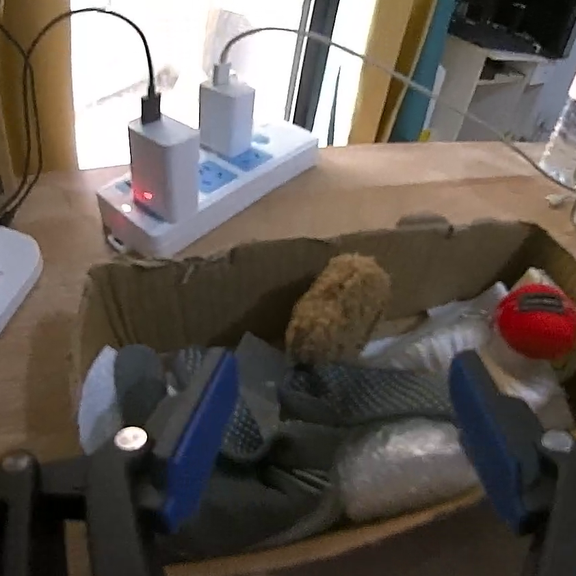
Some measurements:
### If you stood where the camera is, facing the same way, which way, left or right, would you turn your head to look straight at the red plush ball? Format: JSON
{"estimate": "right"}

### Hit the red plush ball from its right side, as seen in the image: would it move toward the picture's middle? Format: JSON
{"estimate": "yes"}

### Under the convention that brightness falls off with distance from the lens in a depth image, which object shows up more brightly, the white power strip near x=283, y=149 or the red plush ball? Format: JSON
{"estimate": "the red plush ball"}

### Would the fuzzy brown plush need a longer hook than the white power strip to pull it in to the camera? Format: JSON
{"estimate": "no"}

